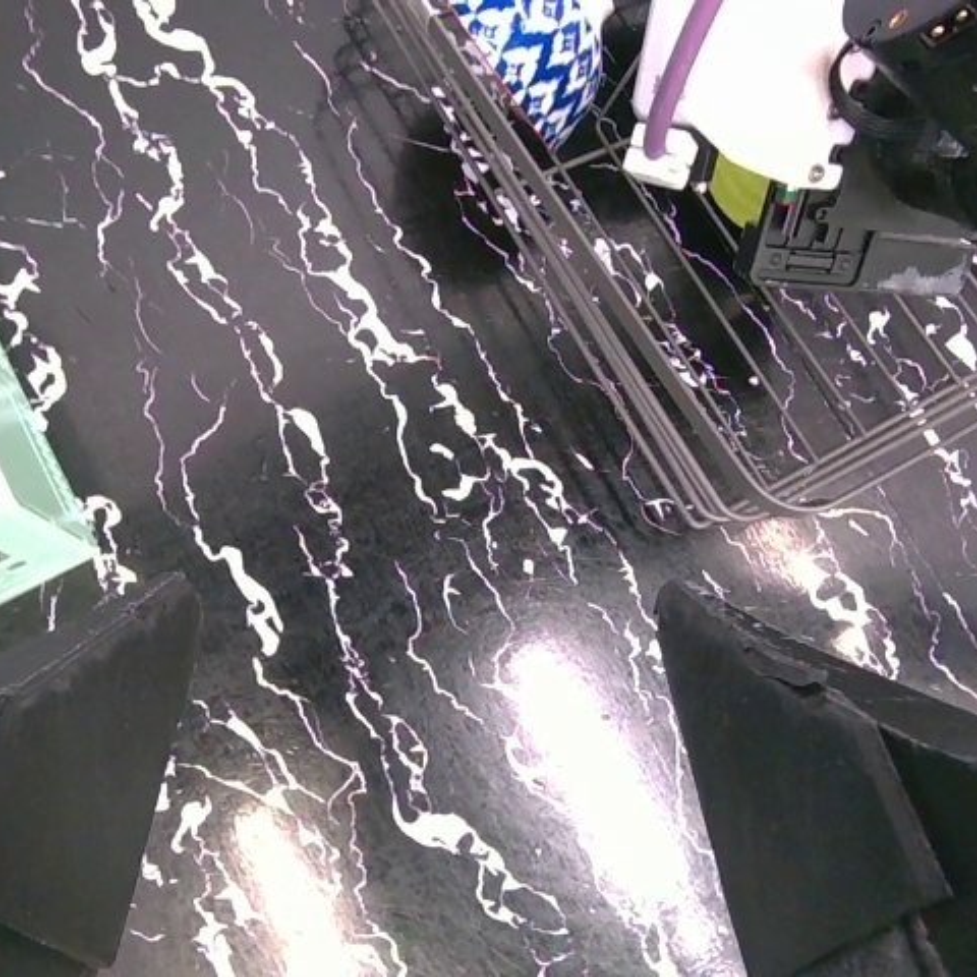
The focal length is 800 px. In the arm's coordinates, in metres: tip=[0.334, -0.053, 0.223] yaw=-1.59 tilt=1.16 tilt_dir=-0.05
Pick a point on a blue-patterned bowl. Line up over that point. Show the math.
Blue-patterned bowl: pixel (540, 41)
Spot straight below the gripper: (397, 678)
Gap right in the image ≈ 0.049 m
Gap up in the image ≈ 0.250 m
Image right, in the arm's axes = (cos(yaw), sin(yaw)) = (cos(-1.59), sin(-1.59)) = (-0.019, -1.000)
Image up, in the arm's axes = (-sin(yaw), cos(yaw)) = (1.000, -0.019)
Move = gap right · image right + gap up · image up = 0.049 · (-0.019, -1.000) + 0.250 · (1.000, -0.019) = (0.249, -0.054) m
Goal = tip + move = (0.334, -0.053) + (0.249, -0.054) = (0.583, -0.107) m
Distance to move = √(0.249² + (-0.054)²) = 0.255 m
Lined up already (within 0.02 m)? 0.255 ≥ 0.02, so no
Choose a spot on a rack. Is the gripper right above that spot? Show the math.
Rack: pixel (770, 401)
Spot straight below the gripper: (397, 678)
Gap right in the image ≈ 0.186 m
Gap up in the image ≈ 0.141 m
Image right, in the arm's axes = (cos(yaw), sin(yaw)) = (cos(-1.59), sin(-1.59)) = (-0.019, -1.000)
Image up, in the arm's axes = (-sin(yaw), cos(yaw)) = (1.000, -0.019)
Move = gap right · image right + gap up · image up = 0.186 · (-0.019, -1.000) + 0.141 · (1.000, -0.019) = (0.137, -0.189) m
Goal = tip + move = (0.334, -0.053) + (0.137, -0.189) = (0.471, -0.242) m
Distance to move = √(0.137² + (-0.189)²) = 0.233 m
Lined up (within 0.02 m)? 0.233 ≥ 0.02, so no
